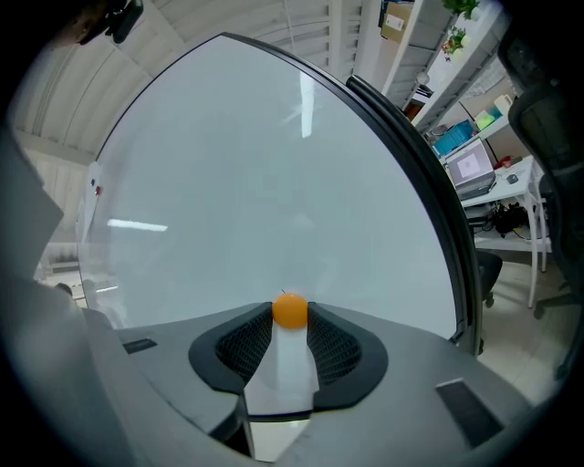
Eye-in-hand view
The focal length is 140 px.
Q: If you measured straight from the spot at pixel [296, 194] to the whiteboard at [255, 202] with a ruler, what would you get, in centimeters? Leave out the unit. (Use "N/A" if it's out of view.)
A: 3.7
